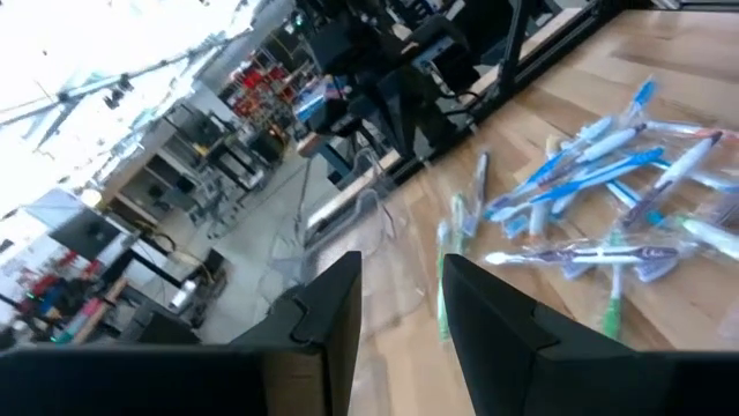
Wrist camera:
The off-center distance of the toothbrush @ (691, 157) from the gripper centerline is 27.9 cm to the right.
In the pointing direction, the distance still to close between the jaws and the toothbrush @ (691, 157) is 23.7 cm.
